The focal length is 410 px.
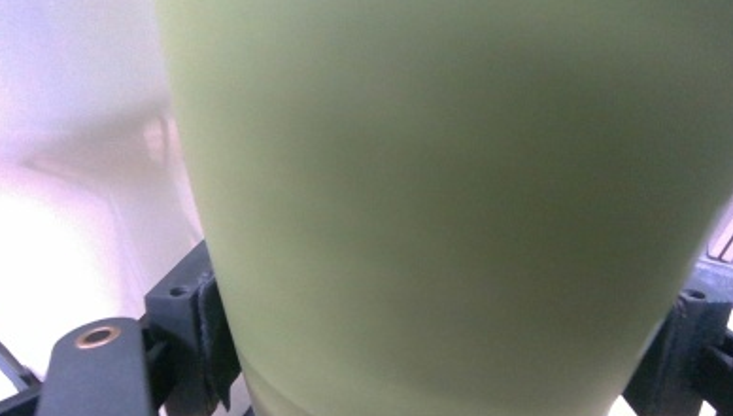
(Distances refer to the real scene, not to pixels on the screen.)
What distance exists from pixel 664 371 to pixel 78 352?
0.095 meters

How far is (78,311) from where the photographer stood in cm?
12.0

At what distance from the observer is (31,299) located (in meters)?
0.116

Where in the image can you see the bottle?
(446, 201)

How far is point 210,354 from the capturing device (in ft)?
0.240

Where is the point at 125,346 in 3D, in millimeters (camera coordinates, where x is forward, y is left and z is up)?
(63, 37, -21)

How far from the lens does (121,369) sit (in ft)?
0.192

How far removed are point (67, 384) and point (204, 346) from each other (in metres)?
0.021

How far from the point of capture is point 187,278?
0.074m

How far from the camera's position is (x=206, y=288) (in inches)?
2.84

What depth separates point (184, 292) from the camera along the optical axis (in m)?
0.072

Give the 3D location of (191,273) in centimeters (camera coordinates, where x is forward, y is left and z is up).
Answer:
(7.6, 3.2, -1.2)

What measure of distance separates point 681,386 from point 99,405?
0.091 m

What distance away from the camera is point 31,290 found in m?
0.114

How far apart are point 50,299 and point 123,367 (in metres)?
0.080
